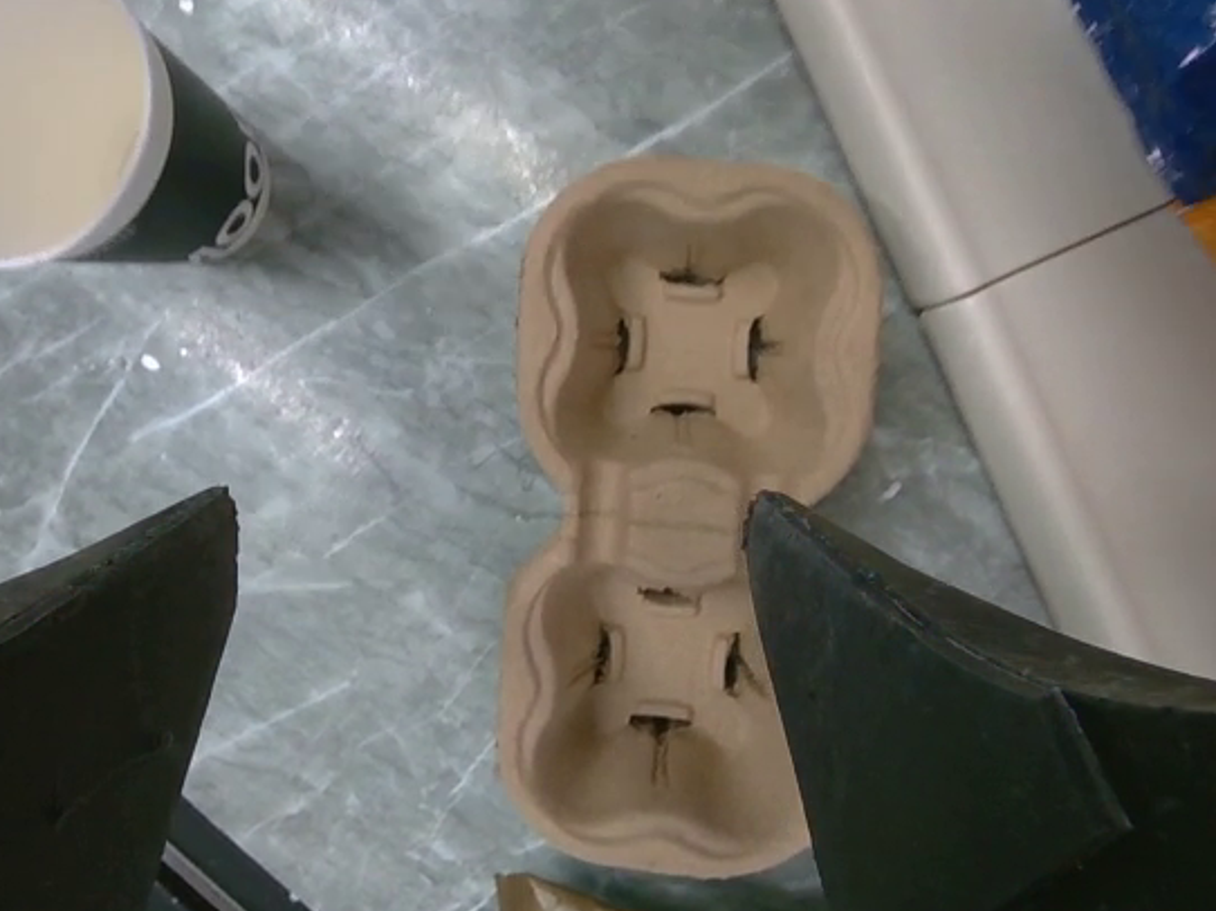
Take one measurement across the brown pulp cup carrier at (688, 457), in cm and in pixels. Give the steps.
Actual size ≈ 21.3 cm
Opposite edges: (659, 871), (710, 161)
Apparent size = √((710 − 659)² + (871 − 161)²) = 712 px
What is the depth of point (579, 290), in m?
0.273
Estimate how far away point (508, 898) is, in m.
0.307
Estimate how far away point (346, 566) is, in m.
0.349
